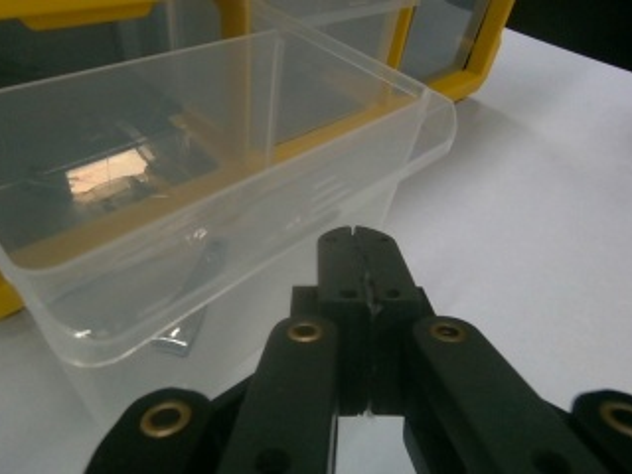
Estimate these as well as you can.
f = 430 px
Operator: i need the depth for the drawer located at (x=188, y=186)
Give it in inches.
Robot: around 8.1 in
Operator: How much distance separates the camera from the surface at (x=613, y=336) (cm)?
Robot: around 20.6 cm
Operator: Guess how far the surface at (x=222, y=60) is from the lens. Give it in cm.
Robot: around 16.7 cm
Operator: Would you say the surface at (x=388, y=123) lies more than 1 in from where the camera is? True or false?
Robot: true
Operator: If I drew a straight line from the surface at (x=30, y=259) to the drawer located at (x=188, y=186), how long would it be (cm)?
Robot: around 7.3 cm
